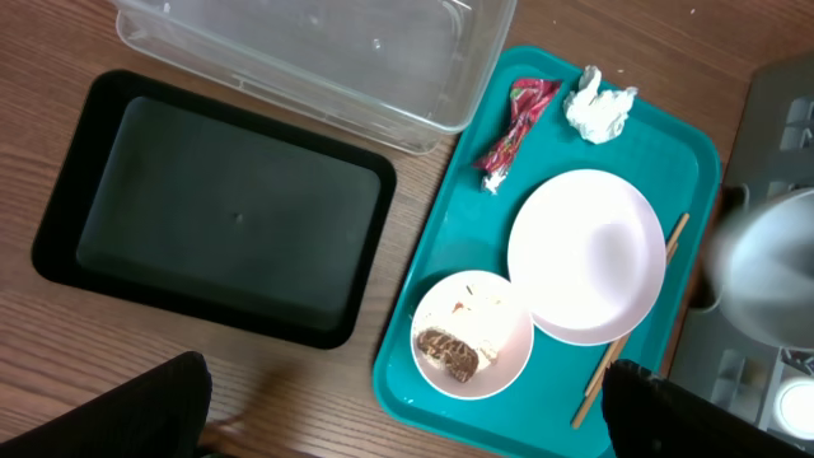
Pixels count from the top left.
Given the bowl @ [504, 323] and the plate @ [586, 241], the object more distant from the gripper's fingertips is the plate.
In image terms, the vertical direction the white tissue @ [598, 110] must move to reach the bowl @ [504, 323] is down.
To avoid the white tissue, the gripper should sidestep left.
